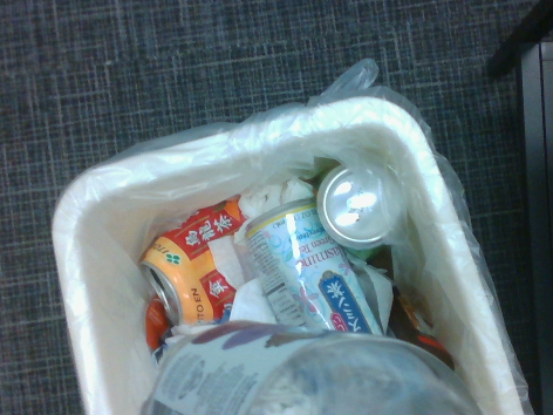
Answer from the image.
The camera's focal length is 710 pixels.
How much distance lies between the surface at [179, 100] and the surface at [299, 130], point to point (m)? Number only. 0.314
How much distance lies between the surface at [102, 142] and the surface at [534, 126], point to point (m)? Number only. 0.456
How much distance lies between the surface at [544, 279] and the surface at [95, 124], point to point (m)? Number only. 0.501
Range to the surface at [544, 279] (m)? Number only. 0.678
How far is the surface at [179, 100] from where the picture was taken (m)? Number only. 0.794
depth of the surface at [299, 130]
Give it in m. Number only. 0.513
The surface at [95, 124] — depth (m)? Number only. 0.800
